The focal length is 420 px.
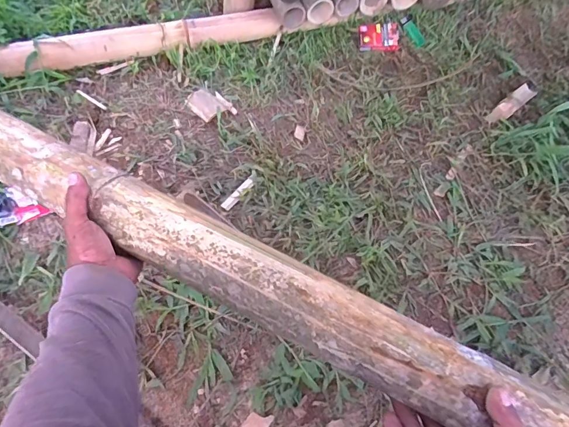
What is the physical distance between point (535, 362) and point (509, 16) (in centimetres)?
88.8

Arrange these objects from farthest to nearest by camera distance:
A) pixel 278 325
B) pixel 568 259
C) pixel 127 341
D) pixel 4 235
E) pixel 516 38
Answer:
1. pixel 516 38
2. pixel 568 259
3. pixel 4 235
4. pixel 278 325
5. pixel 127 341

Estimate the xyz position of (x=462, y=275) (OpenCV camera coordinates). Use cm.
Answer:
(31.4, 10.9, 73.9)

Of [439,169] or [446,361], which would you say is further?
[439,169]

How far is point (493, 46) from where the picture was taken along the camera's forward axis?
1.051 m

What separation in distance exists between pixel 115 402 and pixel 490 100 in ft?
3.249

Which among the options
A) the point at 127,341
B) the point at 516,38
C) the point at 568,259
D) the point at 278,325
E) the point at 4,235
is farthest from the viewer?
the point at 516,38

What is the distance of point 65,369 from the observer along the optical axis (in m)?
0.332

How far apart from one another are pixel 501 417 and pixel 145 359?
1.549 ft

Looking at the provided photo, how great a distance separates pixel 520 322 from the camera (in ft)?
2.349

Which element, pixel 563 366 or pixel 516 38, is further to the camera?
pixel 516 38

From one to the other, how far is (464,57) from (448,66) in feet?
0.221

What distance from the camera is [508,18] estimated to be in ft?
3.621

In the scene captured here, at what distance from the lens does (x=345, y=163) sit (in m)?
0.831

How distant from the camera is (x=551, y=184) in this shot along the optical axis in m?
0.849

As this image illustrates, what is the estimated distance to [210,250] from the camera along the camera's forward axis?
458mm

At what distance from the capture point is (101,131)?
2.675 feet

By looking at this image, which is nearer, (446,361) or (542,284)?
(446,361)

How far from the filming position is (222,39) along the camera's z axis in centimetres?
94.3

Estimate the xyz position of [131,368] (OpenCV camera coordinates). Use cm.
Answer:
(-13.8, 14.0, 37.8)

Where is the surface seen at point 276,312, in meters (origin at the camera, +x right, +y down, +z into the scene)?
(-0.008, 0.104, 0.439)

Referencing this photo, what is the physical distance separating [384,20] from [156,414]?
0.998m

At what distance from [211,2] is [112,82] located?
352mm
